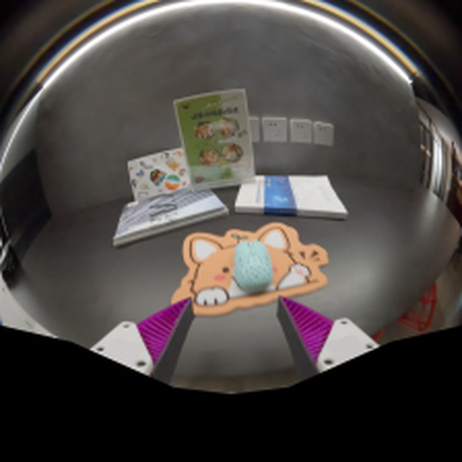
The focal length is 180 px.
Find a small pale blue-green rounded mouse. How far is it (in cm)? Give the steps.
Location: (250, 265)
Opposite edges: (234, 267), (271, 267)
Span in pixels = 271 - 234 = 37 px
Physical span ≈ 5.6 cm
Distance from the camera = focal length · physical span / span in pixels = 180 · 5.6 / 37 = 27.2 cm
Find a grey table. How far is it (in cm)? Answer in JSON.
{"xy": [83, 279], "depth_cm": 28.8}
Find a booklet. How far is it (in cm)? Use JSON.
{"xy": [166, 215], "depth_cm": 45.8}
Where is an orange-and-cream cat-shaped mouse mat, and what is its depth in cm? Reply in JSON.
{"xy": [207, 258], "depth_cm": 32.8}
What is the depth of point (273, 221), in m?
0.418
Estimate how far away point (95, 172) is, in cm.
56.5
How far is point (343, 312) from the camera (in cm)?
21.0
